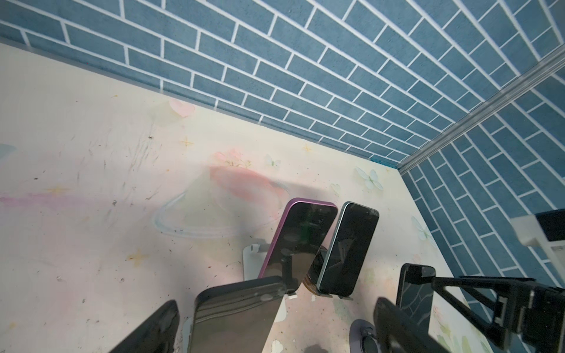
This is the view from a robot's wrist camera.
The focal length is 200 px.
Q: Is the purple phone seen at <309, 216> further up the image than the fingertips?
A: yes
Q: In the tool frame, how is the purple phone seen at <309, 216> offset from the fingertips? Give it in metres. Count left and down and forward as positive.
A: (-0.037, 0.040, 0.125)
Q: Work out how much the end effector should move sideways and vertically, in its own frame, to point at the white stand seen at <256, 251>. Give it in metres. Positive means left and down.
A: (0.033, 0.145)
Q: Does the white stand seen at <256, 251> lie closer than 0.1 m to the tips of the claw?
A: no
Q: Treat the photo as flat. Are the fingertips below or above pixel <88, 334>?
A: above
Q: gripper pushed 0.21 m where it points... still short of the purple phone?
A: no
